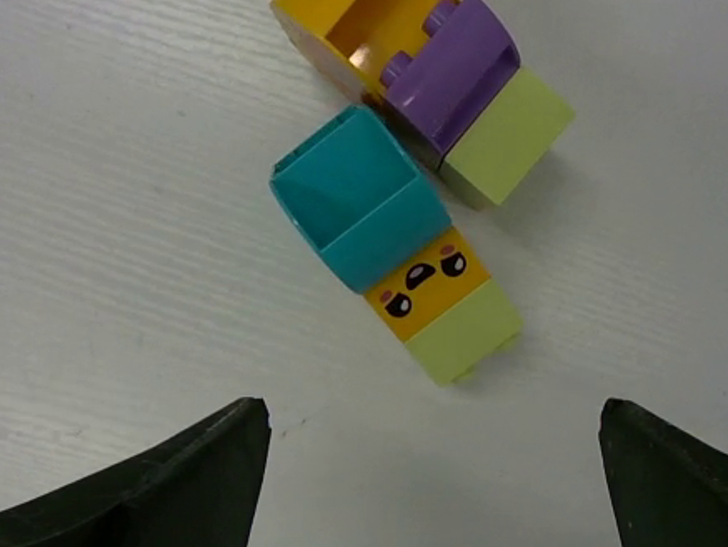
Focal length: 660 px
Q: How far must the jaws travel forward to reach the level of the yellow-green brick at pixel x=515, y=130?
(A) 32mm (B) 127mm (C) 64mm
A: C
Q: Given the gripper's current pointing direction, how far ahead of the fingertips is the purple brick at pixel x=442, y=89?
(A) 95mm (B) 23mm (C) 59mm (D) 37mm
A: C
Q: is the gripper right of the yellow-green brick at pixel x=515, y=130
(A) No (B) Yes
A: A
